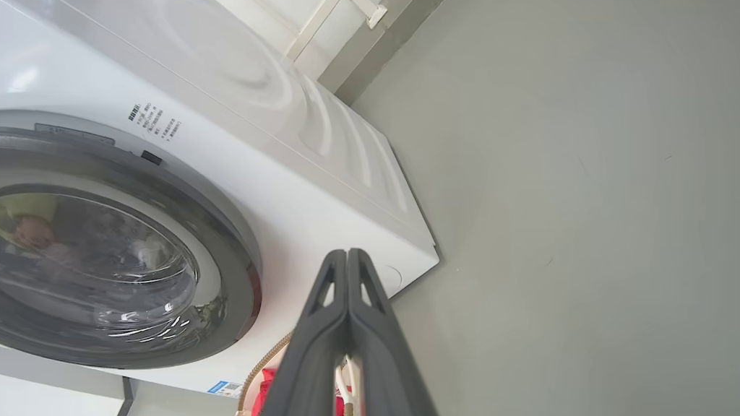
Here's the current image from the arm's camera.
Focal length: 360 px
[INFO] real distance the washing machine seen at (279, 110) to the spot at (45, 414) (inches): 61
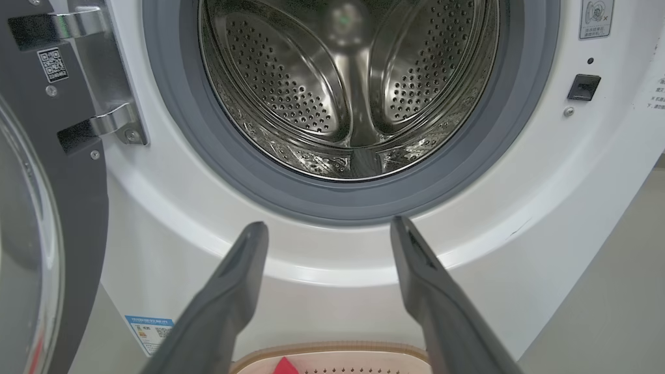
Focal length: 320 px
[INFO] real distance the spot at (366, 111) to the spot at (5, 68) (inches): 18
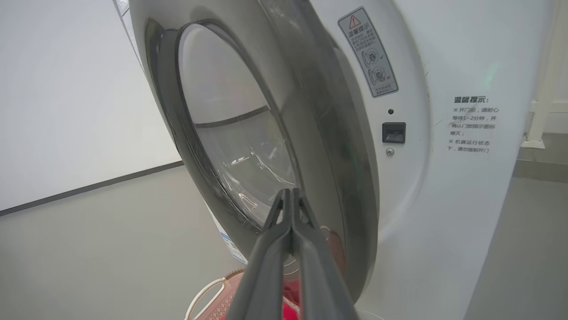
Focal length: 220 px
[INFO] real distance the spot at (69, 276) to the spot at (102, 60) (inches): 42
